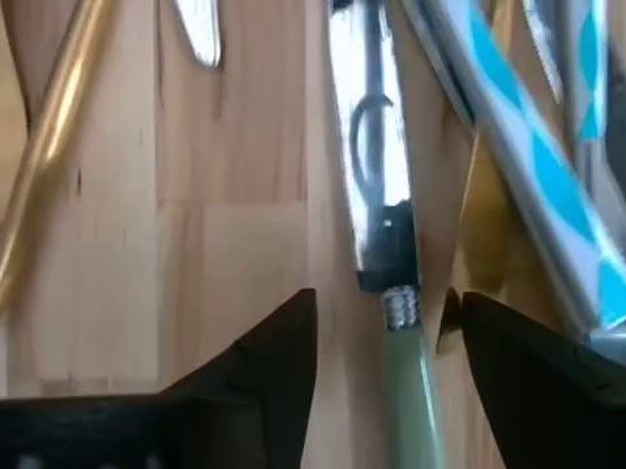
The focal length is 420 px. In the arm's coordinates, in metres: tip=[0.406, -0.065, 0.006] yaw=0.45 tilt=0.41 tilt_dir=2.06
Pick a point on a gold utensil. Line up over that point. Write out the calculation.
Gold utensil: at (33, 155)
Going straight down, the gripper lands at: (401, 304)
Gap right in the image: about -0.105 m
Gap up in the image: about 0.042 m
Image right, in the arm's axes = (cos(yaw), sin(yaw)) = (cos(0.45), sin(0.45)) = (0.900, 0.435)
Image up, in the arm's axes = (-sin(yaw), cos(yaw)) = (-0.435, 0.900)
Move = gap right * image right + gap up * image up = -0.105 * (0.900, 0.435) + 0.042 * (-0.435, 0.900) = (-0.113, -0.008) m
Target = tip + move = (0.406, -0.065) + (-0.113, -0.008) = (0.293, -0.073) m
Length of the move = sqrt((-0.113)^2 + (-0.008)^2) = 0.113 m
Already lined up (within 0.02 m)? 0.113 >= 0.02, so no
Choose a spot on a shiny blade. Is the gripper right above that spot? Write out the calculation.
Shiny blade: at (371, 155)
Going straight down, the gripper lands at: (401, 304)
Gap right in the image: about -0.008 m
Gap up in the image: about 0.041 m
Image right, in the arm's axes = (cos(yaw), sin(yaw)) = (cos(0.45), sin(0.45)) = (0.900, 0.435)
Image up, in the arm's axes = (-sin(yaw), cos(yaw)) = (-0.435, 0.900)
Move = gap right * image right + gap up * image up = -0.008 * (0.900, 0.435) + 0.041 * (-0.435, 0.900) = (-0.025, 0.033) m
Target = tip + move = (0.406, -0.065) + (-0.025, 0.033) = (0.381, -0.032) m
Length of the move = sqrt((-0.025)^2 + 0.033^2) = 0.041 m
Lined up (within 0.02 m)? 0.041 >= 0.02, so no
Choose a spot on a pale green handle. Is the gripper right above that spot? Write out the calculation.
Pale green handle: at (408, 379)
Going straight down, the gripper lands at: (401, 304)
Gap right in the image: about 0.002 m
Gap up in the image: about -0.020 m
Image right, in the arm's axes = (cos(yaw), sin(yaw)) = (cos(0.45), sin(0.45)) = (0.900, 0.435)
Image up, in the arm's axes = (-sin(yaw), cos(yaw)) = (-0.435, 0.900)
Move = gap right * image right + gap up * image up = 0.002 * (0.900, 0.435) + (-0.020) * (-0.435, 0.900) = (0.010, -0.017) m
Target = tip + move = (0.406, -0.065) + (0.010, -0.017) = (0.416, -0.082) m
Length of the move = sqrt(0.010^2 + (-0.017)^2) = 0.01972 m
Lined up (within 0.02 m)? 0.01972 < 0.02, so yes
